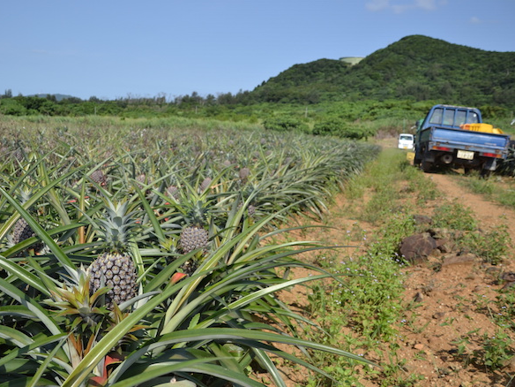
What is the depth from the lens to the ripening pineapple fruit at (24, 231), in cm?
166.7
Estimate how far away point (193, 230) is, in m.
1.729
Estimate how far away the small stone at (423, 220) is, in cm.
471.1
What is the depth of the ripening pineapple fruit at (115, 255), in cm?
112.4
